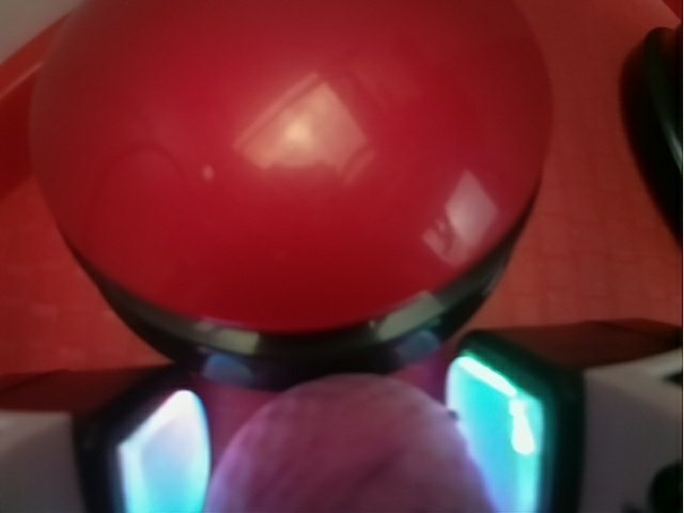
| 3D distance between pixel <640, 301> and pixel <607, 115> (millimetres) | 49 |
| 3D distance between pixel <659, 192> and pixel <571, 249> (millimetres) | 35 |
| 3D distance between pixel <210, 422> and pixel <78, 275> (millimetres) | 43 |
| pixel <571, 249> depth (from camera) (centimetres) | 7.7 |
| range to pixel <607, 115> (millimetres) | 86 |
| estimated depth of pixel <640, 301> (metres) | 0.075 |
